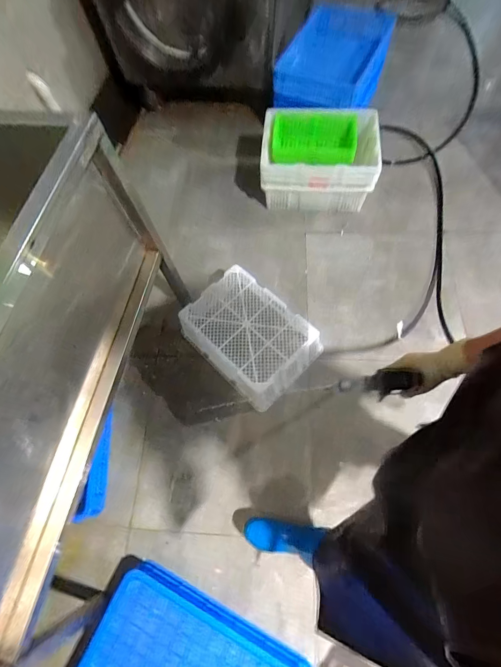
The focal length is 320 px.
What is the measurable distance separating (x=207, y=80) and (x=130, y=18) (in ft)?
1.58

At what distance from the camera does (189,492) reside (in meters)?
1.09

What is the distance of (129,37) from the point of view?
5.418 ft

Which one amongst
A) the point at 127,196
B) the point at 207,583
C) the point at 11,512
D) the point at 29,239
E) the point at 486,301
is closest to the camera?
the point at 29,239

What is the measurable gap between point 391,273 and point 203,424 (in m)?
0.96

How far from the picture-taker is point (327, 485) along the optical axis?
3.486ft

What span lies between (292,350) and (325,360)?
17.3cm

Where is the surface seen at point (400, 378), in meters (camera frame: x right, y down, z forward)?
(0.258, 0.077, 0.557)

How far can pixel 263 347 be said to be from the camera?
1.09 metres

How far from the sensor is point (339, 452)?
3.609 ft

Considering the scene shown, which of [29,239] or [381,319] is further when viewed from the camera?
[381,319]

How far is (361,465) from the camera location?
106.8cm

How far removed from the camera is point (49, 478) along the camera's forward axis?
29.19 inches

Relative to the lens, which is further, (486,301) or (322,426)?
(486,301)

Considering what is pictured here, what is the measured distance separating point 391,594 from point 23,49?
2.10 metres

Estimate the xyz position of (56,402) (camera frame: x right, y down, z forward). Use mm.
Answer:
(-418, 148, 701)

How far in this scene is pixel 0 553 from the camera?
0.63 meters

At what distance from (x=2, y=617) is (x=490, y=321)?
5.666 feet

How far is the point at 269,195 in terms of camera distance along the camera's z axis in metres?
1.48

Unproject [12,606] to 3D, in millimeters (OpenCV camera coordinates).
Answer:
(-474, 546, 647)

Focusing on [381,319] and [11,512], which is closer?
[11,512]

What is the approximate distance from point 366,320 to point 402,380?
783 mm

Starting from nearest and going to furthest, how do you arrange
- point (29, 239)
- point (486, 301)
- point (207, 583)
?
point (29, 239), point (207, 583), point (486, 301)
